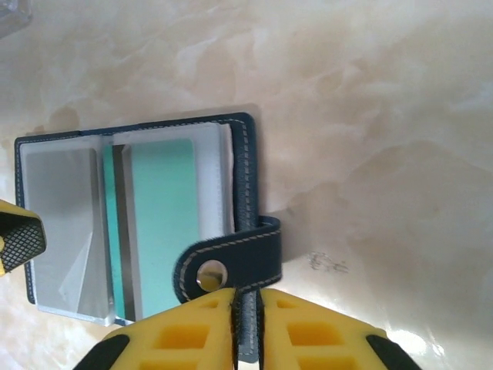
jaw tips to the teal credit card at column 166, row 223 forward along the gripper's pointing direction (cm) = 4.4
the teal credit card at column 166, row 223 sideways correction (cm) = left 3.6
